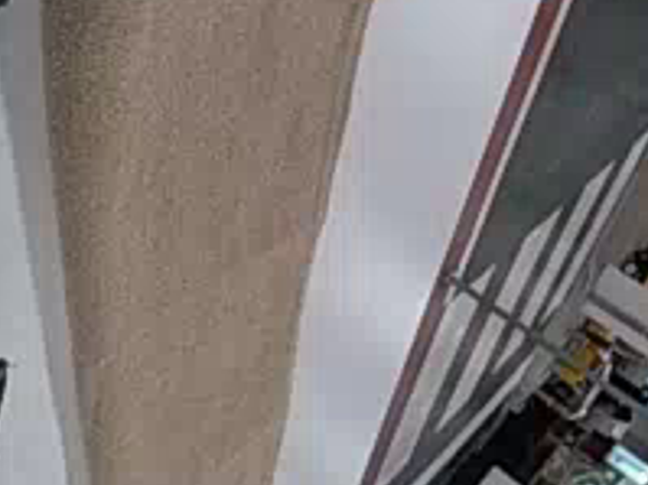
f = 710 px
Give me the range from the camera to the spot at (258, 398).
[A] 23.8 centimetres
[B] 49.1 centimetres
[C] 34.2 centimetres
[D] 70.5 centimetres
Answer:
B
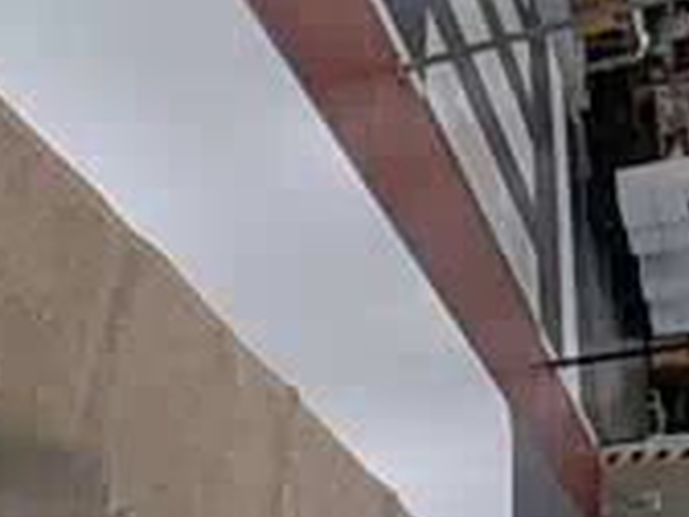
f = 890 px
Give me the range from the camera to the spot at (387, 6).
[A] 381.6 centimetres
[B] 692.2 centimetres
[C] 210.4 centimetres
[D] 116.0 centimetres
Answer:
A
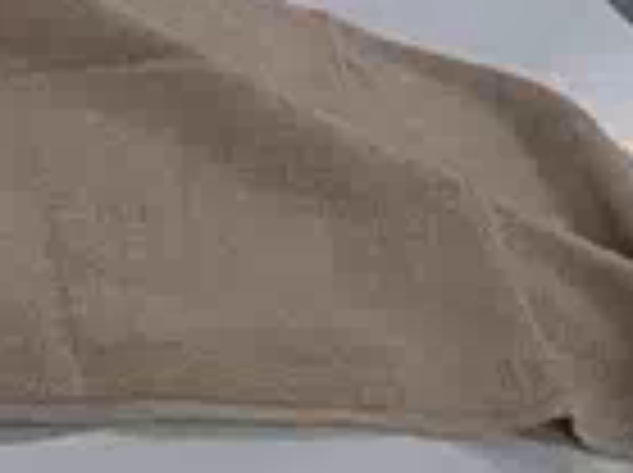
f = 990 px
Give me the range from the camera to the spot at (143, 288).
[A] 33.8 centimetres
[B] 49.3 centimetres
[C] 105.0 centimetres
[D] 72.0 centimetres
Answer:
A
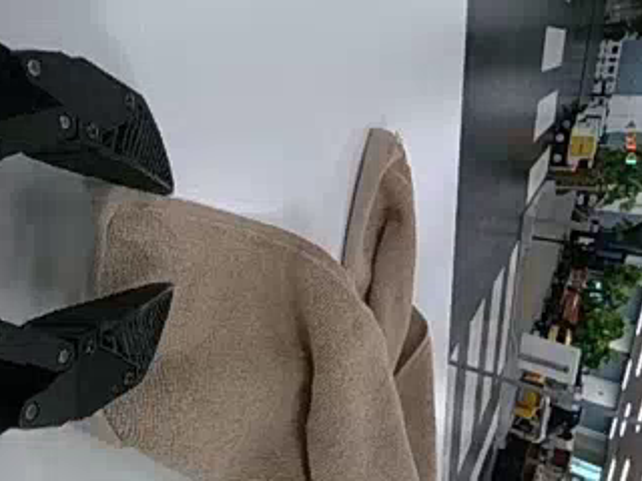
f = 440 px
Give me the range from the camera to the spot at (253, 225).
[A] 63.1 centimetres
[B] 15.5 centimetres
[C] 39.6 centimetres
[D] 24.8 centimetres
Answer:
D
